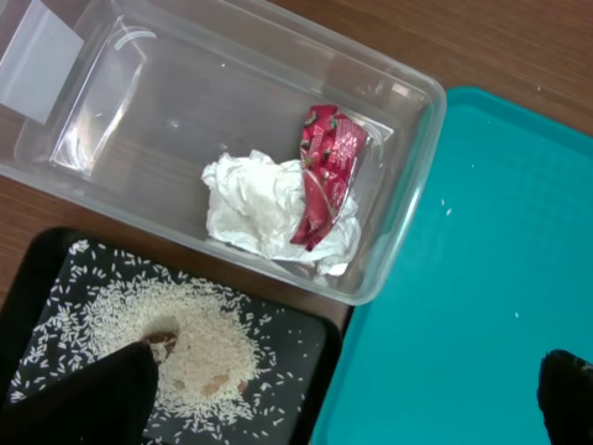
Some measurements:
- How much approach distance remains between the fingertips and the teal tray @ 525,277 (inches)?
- Ignoring sideways offset, the teal tray @ 525,277 is ahead of the fingertips along the gripper's axis by 11.0 in.
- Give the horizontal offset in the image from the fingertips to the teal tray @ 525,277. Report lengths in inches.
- With respect to the gripper tips, the lateral displacement of the teal tray @ 525,277 is 7.2 in to the right.
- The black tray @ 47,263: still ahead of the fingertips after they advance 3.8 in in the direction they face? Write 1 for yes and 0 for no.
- 1
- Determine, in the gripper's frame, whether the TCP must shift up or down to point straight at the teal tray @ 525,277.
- To aim directly at the teal tray @ 525,277, the end effector must shift, in its own frame, down.
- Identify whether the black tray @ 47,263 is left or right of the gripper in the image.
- Aligning the TCP with the black tray @ 47,263 requires a shift to the left.
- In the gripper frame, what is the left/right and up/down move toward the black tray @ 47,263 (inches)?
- In gripper coordinates, pointing the fingers straight at the black tray @ 47,263 calls for a shift of 10.5 in to the left and 4.5 in down.
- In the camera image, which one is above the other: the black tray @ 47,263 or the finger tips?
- The black tray @ 47,263 appears above the finger tips in the camera image.
